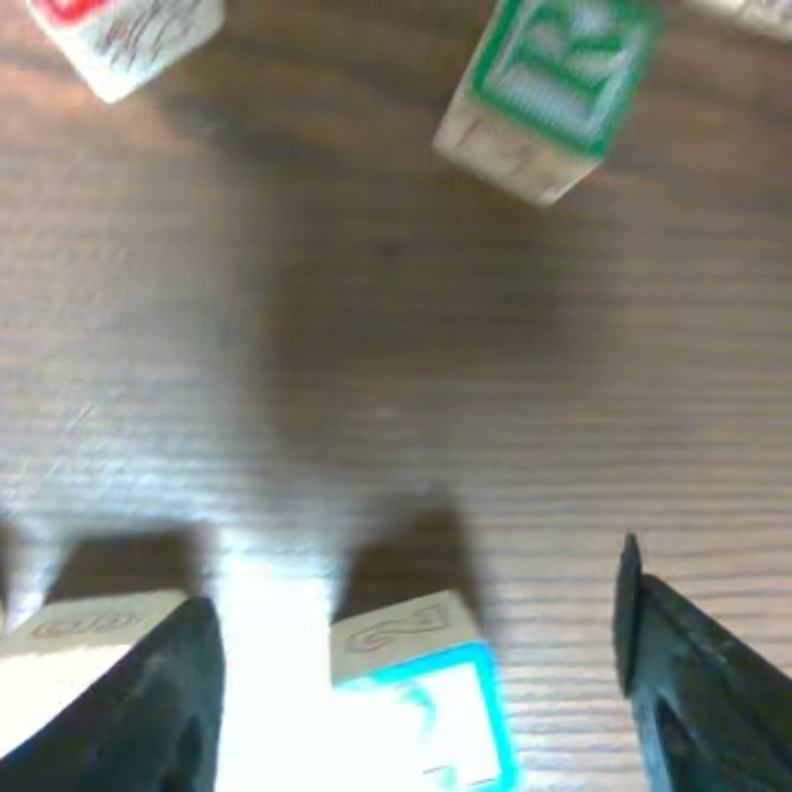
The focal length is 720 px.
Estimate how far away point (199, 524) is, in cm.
15.0
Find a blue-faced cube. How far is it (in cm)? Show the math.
Location: (410, 652)
Edge pixels: (350, 719), (498, 685)
Span in the image = √((498 − 350)² + (719 − 685)²) = 152 px
Real span ≈ 2.7 cm
Distance from the camera = focal length × real span / span in the image = 720 × 2.7 / 152 = 12.8 cm
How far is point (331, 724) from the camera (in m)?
0.124
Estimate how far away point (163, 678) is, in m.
0.074
